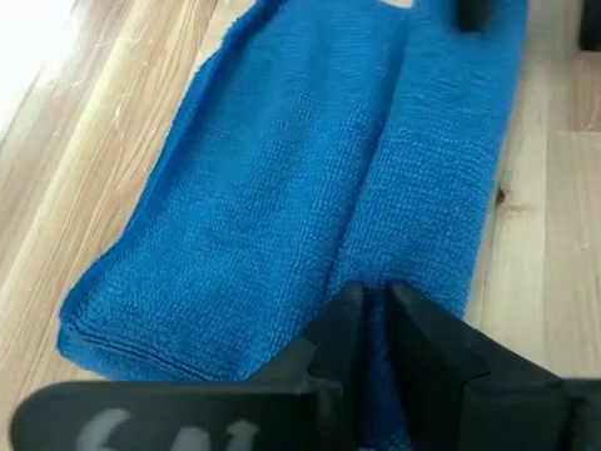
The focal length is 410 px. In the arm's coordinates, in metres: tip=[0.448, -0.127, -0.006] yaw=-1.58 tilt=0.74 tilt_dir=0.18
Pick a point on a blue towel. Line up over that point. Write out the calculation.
Blue towel: pixel (367, 266)
Going straight down, the gripper lands at: (372, 301)
Error right in the picture ~ 0.000 m
Error up in the picture ~ 0.008 m
Picture right, in the arm's axes = (cos(yaw), sin(yaw)) = (cos(-1.58), sin(-1.58)) = (-0.009, -1.000)
Picture up, in the arm's axes = (-sin(yaw), cos(yaw)) = (1.000, -0.009)
Move = error right * picture right + error up * picture up = 0.000 * (-0.009, -1.000) + 0.008 * (1.000, -0.009) = (0.008, 0.000) m
New position = tip + move = (0.448, -0.127) + (0.008, 0.000) = (0.456, -0.127) m
Distance to move = sqrt(0.008**2 + 0.000**2) = 0.008 m
Lined up already (within 0.02 m)? 0.008 < 0.02, so yes
